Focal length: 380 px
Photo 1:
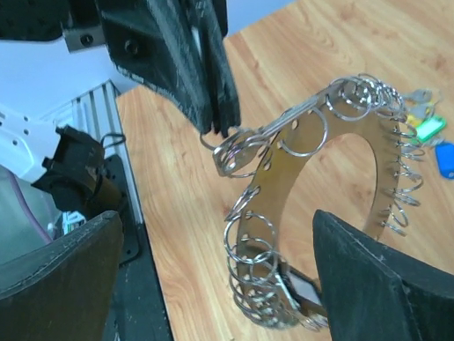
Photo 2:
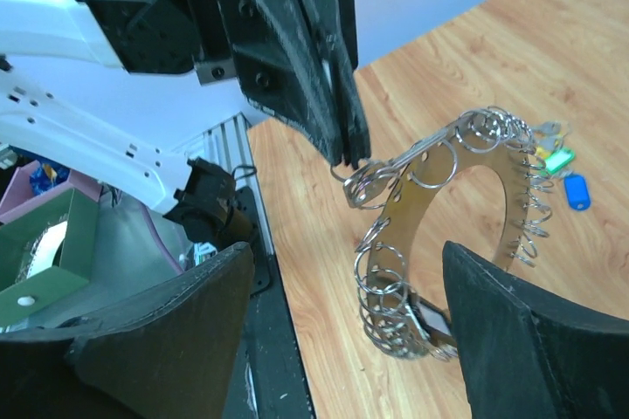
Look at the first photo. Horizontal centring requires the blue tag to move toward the left.
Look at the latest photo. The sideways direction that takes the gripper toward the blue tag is right.
